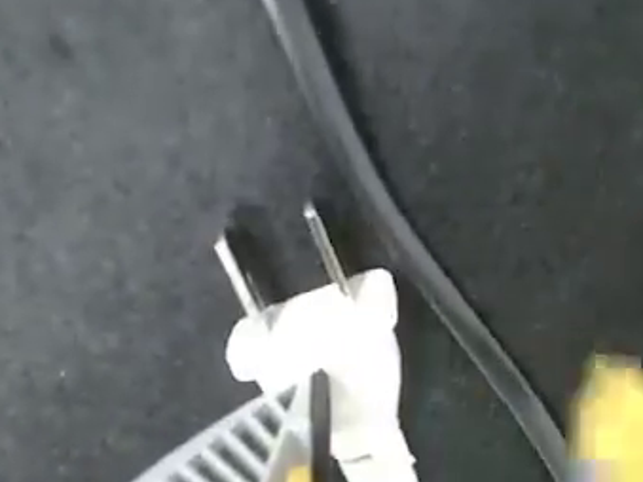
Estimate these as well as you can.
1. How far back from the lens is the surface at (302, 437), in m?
about 0.118 metres
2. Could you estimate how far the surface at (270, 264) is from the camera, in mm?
about 127 millimetres
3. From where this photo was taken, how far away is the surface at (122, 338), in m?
about 0.130 metres
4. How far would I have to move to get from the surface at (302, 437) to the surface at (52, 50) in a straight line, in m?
about 0.062 metres
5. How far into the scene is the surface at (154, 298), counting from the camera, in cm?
about 12.8 centimetres
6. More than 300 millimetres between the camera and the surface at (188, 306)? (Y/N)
N
